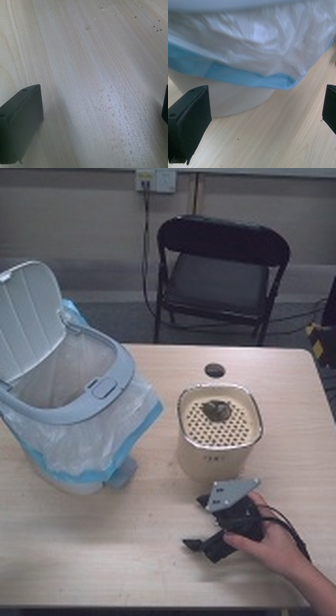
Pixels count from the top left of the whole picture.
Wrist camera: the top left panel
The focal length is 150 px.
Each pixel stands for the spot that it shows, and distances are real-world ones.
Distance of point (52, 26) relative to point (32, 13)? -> about 30 millimeters
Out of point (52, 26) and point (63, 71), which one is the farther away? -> point (52, 26)
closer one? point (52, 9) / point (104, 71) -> point (104, 71)
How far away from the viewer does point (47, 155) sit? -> about 91 millimeters
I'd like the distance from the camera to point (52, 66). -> about 123 millimeters
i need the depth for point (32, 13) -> about 156 millimeters
